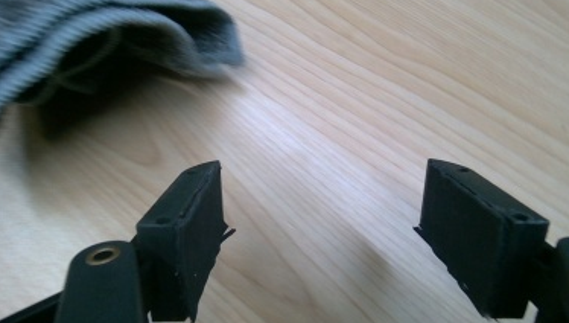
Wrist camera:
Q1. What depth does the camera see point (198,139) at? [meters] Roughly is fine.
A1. Roughly 0.14m.

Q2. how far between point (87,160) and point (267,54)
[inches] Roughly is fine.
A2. Roughly 4in.

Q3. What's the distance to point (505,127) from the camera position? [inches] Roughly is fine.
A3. Roughly 6in.

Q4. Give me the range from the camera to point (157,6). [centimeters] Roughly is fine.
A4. Roughly 12cm.

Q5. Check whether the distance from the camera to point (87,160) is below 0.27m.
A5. Yes.

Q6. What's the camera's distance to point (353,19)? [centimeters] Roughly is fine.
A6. Roughly 18cm.

